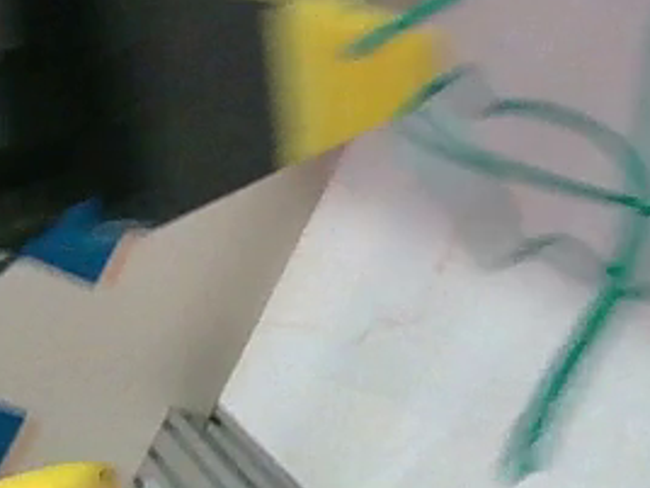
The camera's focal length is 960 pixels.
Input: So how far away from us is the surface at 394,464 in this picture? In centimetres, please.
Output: 66.6 cm
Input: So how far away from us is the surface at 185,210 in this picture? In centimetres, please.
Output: 21.8 cm
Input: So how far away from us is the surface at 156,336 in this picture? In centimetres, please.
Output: 90.6 cm
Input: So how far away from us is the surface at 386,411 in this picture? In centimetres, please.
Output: 69.4 cm
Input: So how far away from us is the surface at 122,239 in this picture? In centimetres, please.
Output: 86.1 cm
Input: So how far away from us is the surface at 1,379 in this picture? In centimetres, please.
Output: 84.7 cm
